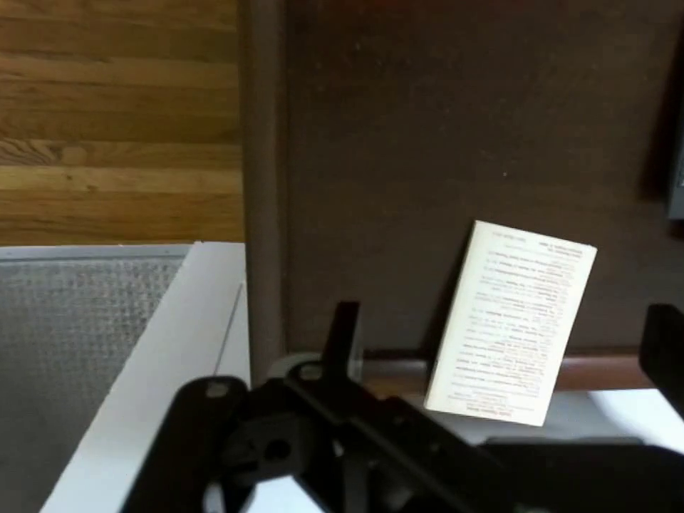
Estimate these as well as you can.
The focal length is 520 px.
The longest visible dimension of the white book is 18.6 cm.
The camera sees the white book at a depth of 48.9 cm.
